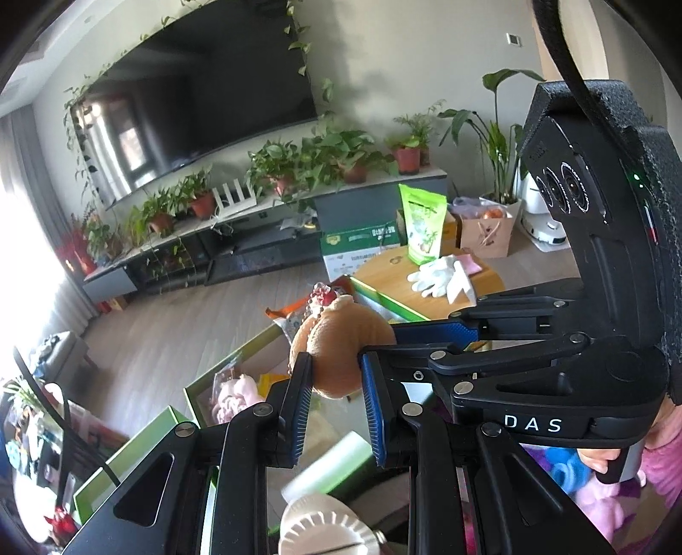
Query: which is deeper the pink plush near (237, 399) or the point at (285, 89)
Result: The point at (285, 89).
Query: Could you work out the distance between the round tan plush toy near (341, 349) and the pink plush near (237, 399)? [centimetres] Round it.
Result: Around 18 centimetres.
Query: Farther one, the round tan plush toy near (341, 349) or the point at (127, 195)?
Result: The point at (127, 195).
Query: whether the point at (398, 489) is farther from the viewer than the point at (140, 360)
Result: No.
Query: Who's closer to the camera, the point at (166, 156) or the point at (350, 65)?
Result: The point at (350, 65).
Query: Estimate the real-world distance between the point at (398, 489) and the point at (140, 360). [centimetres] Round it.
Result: Around 152 centimetres.
